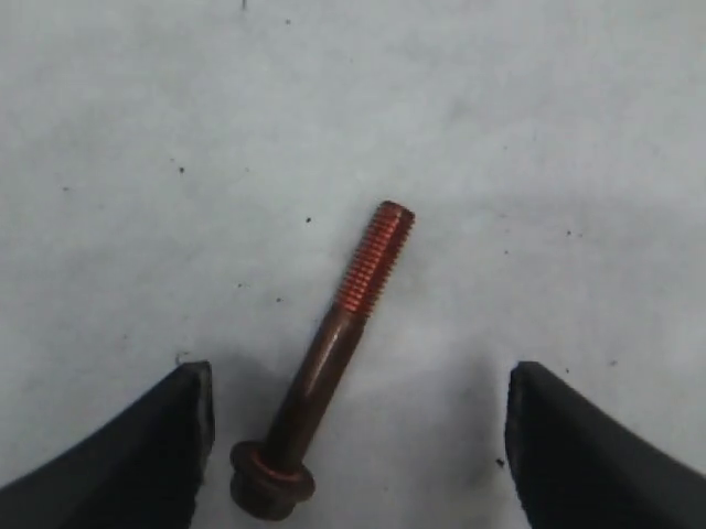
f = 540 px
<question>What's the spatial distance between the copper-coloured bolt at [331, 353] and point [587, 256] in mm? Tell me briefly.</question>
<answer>Somewhere around 69 mm.</answer>
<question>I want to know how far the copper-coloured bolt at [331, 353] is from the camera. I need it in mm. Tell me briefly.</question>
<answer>122 mm or so.</answer>
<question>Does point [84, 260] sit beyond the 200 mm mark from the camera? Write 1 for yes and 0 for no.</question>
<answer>0</answer>
